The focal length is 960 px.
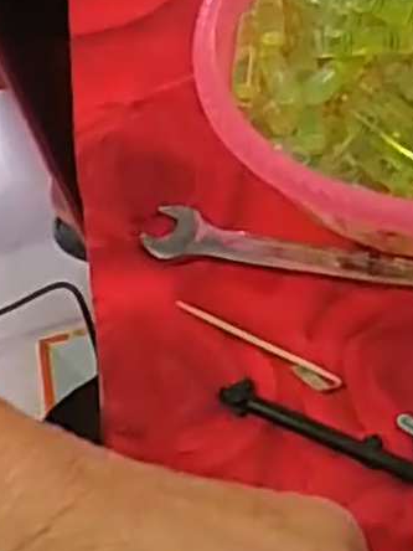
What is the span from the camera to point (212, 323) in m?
0.324

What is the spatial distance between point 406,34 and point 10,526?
0.219 meters

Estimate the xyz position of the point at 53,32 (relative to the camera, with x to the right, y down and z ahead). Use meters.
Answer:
(-0.140, -0.224, 0.887)

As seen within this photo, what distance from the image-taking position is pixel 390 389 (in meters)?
0.302

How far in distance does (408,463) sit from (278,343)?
2.29 inches

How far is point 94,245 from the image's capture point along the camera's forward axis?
1.119 feet

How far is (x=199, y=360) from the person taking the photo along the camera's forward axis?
1.041 ft

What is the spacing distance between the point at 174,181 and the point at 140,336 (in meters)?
0.065

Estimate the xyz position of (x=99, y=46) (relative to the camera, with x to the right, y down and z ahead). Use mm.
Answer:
(-45, -96, 403)

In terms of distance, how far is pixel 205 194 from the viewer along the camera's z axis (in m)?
0.353

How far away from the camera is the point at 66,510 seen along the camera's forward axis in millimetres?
196

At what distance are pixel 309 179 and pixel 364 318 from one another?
54mm

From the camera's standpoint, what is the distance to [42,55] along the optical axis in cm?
88.7

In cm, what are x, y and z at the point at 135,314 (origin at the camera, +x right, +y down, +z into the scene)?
(-2.4, 1.3, 32.6)

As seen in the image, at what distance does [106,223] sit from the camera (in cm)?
34.7

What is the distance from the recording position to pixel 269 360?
314 millimetres
